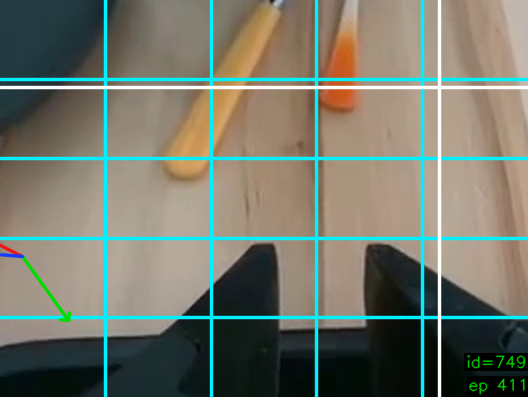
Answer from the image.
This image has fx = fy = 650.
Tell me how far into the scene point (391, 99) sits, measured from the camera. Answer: 0.293 metres
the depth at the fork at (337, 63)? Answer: 0.298 metres
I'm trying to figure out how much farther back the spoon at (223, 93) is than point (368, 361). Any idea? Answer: 0.061 metres
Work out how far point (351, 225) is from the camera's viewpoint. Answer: 0.265 metres
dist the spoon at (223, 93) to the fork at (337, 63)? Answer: 0.055 metres
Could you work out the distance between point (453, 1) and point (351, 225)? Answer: 0.137 metres
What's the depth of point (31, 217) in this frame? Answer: 0.263 metres
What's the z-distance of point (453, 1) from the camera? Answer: 0.321 metres
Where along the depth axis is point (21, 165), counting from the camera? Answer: 0.274 metres
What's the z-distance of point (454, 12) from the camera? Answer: 0.318 metres
